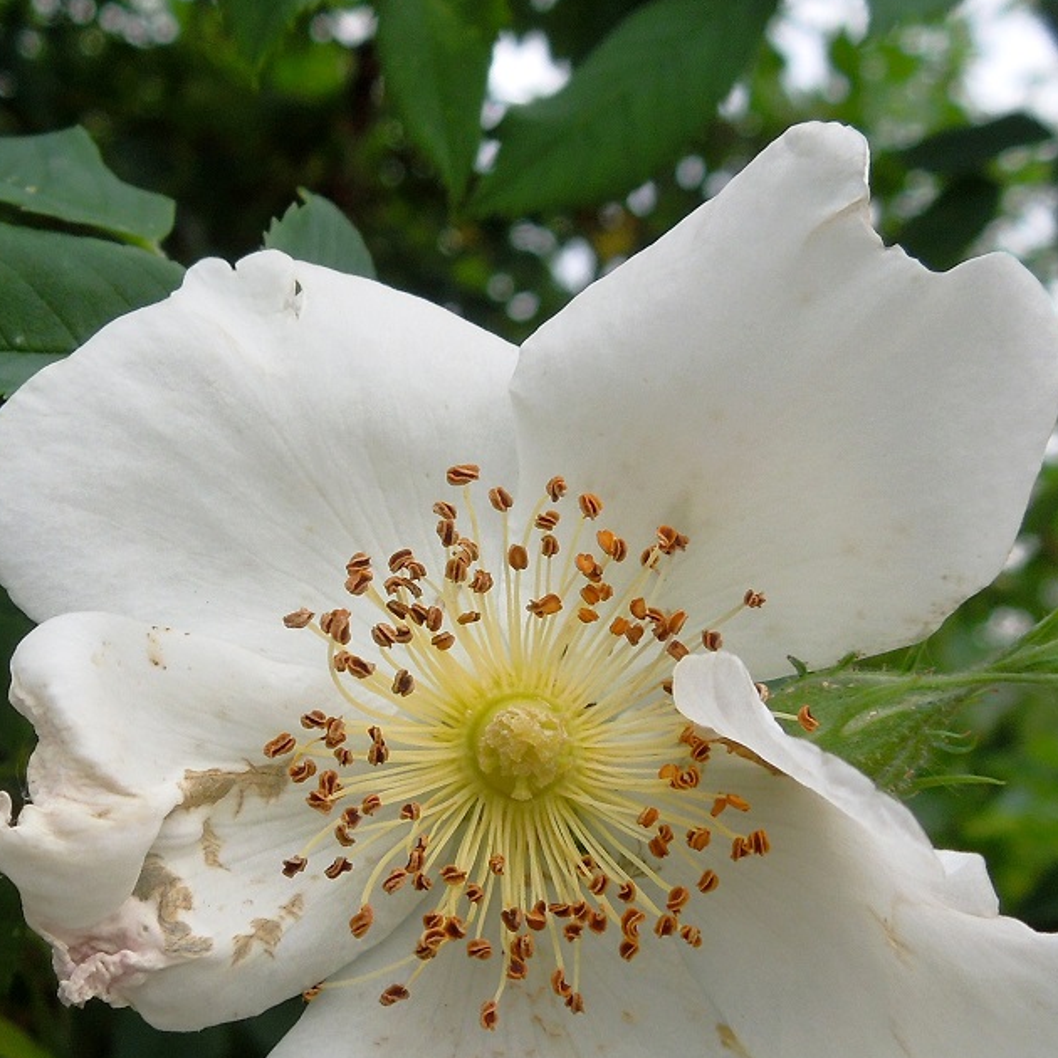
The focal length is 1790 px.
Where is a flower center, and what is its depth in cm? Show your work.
Pixel: (518, 744)
Endpoints: (459, 466), (576, 1010)
Apparent size = √((576 - 459)² + (1010 - 466)²) = 556 px
Real size ≈ 2.8 cm
Depth = focal length · real size / apparent size = 1790 · 2.8 / 556 = 9.0 cm
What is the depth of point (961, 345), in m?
0.076
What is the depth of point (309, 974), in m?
0.083
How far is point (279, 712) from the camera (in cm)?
8.5
